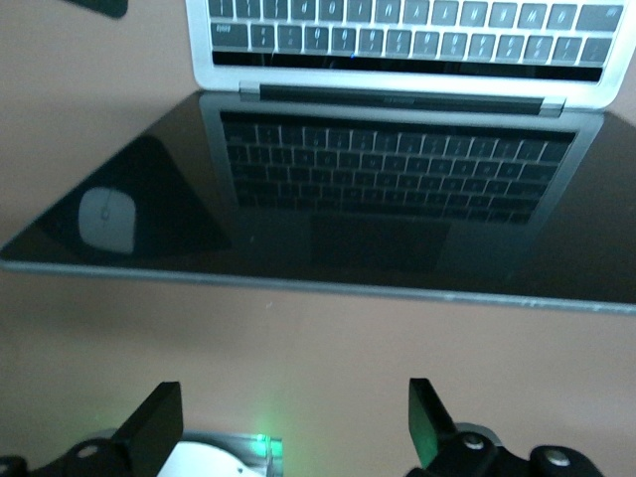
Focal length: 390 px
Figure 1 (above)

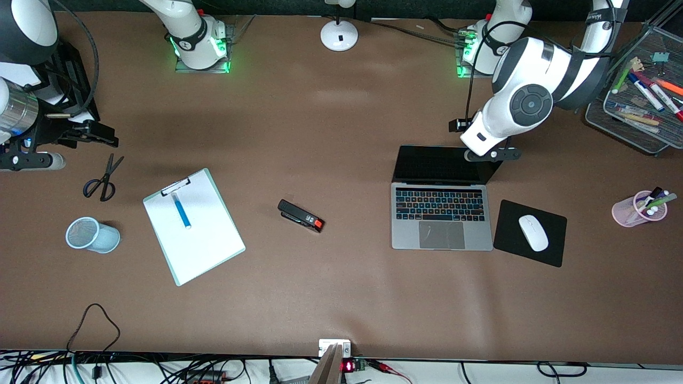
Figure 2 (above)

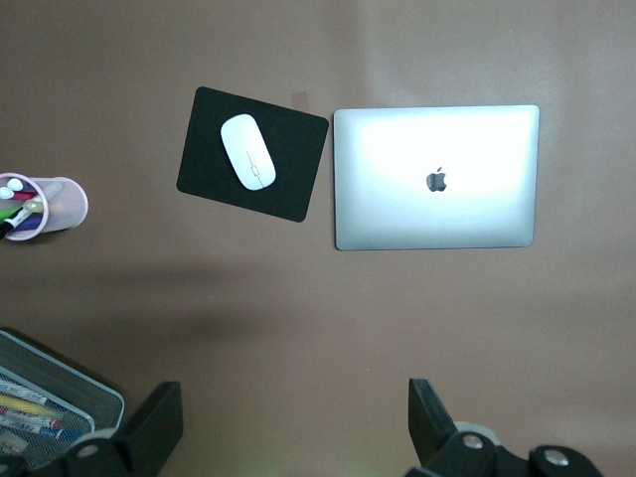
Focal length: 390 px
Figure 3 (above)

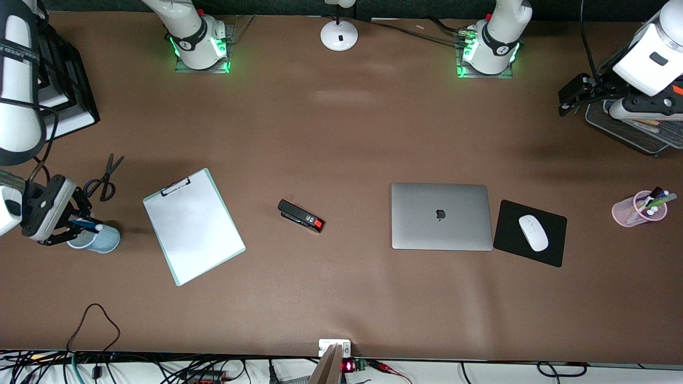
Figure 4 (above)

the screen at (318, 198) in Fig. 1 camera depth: 17.1 cm
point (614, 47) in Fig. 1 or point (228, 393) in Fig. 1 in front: point (614, 47) in Fig. 1
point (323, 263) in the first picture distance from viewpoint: 13.3 cm
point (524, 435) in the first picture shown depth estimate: 44.4 cm
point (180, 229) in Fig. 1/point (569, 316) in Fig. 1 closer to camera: point (180, 229) in Fig. 1
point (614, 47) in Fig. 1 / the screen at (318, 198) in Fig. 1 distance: 24.1 cm
